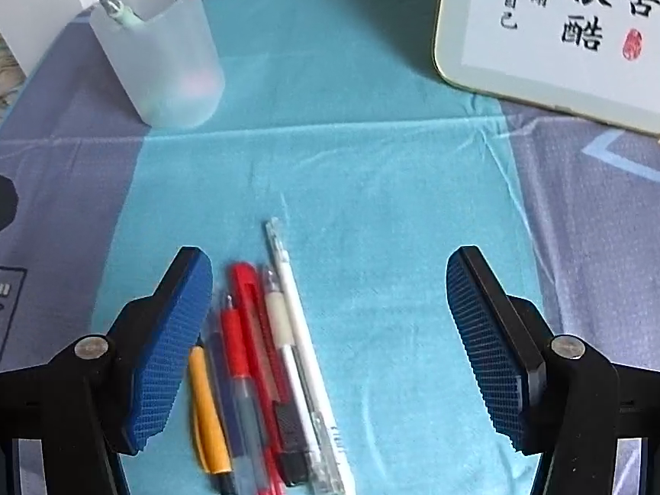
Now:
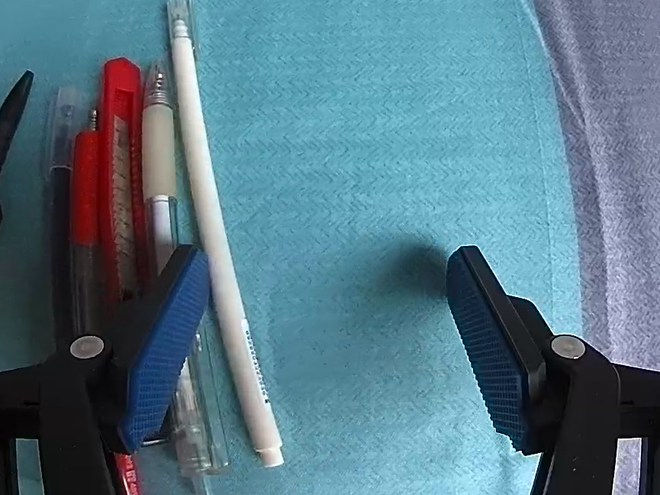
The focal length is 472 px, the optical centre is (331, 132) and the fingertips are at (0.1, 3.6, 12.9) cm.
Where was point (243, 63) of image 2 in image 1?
[341, 260]
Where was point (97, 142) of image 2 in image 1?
[238, 314]
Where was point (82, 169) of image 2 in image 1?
[230, 332]
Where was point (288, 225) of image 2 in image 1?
[378, 357]
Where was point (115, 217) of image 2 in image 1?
[258, 359]
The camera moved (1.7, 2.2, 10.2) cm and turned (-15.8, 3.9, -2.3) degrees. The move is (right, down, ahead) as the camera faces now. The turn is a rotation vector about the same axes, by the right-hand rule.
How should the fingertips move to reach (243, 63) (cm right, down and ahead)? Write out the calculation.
In image 1: (341, 260)
Lens distortion: too large to triangulate
Depth: about 15.5 cm
Right of the camera = (x - centre x) * depth / focal length = (243 - 331) * 15.5 / 472 = -2.9 cm
Down from the camera = (y - centre y) * depth / focal length = (63 - 132) * 15.5 / 472 = -2.3 cm
Offset = (right, down, depth) - fingertips = (-2.9, -2.3, 15.5) - (0.1, 3.6, 12.9) = (-3.0, -5.9, 2.6) cm
Is that point where the fingertips would close? no
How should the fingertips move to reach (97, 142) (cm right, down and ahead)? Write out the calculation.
In image 1: (238, 314)
Lens distortion: too large to triangulate
Depth: about 13.7 cm
Right of the camera: about -7.5 cm
Down from the camera: about 0.3 cm
Offset = (right, down, depth) - fingertips = (-7.5, 0.3, 13.7) - (0.1, 3.6, 12.9) = (-7.6, -3.3, 0.8) cm
Is that point where the fingertips would close? no
